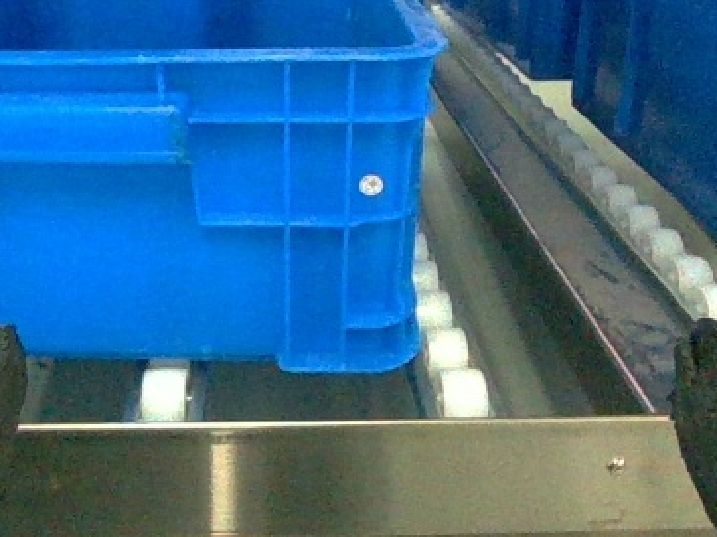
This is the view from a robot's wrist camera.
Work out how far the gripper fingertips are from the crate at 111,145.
I estimate 23.5 centimeters.
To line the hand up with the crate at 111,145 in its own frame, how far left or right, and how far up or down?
Go 7.6 centimeters to the left and 8.0 centimeters down.
